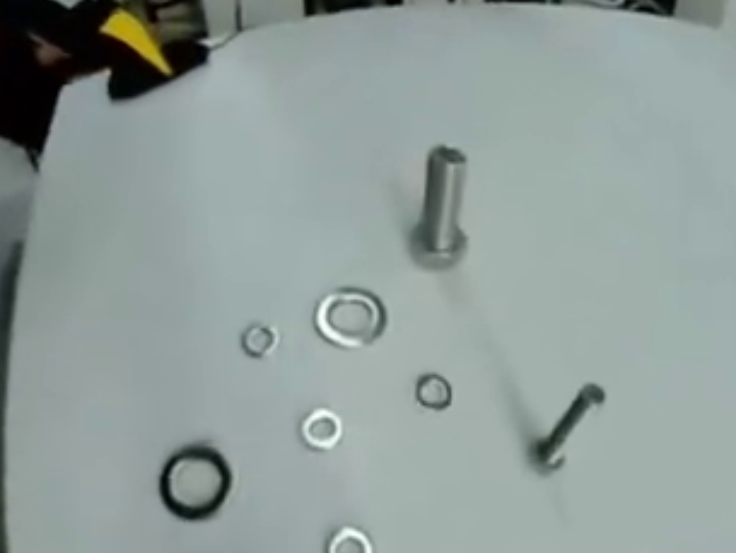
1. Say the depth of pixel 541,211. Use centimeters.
approx. 31.8 centimeters
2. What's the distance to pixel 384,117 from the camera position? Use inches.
approx. 15.4 inches
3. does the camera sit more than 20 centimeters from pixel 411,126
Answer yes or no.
yes
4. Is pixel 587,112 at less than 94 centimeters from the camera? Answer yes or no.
yes
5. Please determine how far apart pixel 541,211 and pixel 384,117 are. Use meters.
approx. 0.146 meters
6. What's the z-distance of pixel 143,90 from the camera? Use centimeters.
approx. 44.3 centimeters
